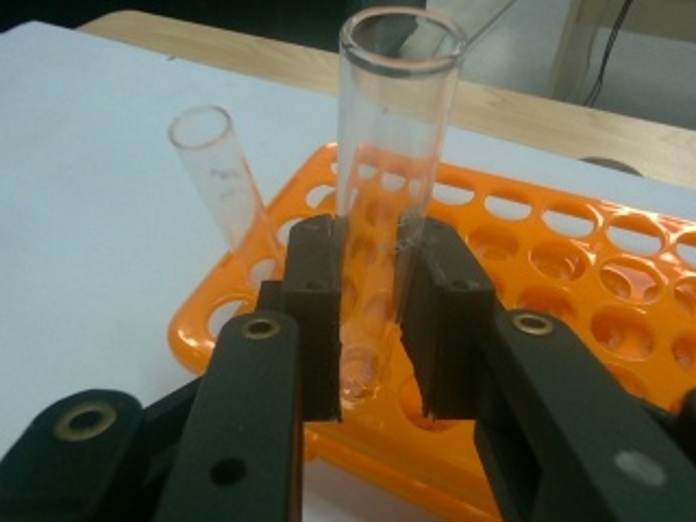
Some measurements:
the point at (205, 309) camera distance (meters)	0.16
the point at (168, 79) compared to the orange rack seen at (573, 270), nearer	orange rack seen at (573, 270)
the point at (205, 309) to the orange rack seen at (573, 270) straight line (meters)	0.13
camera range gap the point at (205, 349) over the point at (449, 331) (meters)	0.07
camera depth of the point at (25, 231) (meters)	0.26
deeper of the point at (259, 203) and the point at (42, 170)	point at (42, 170)
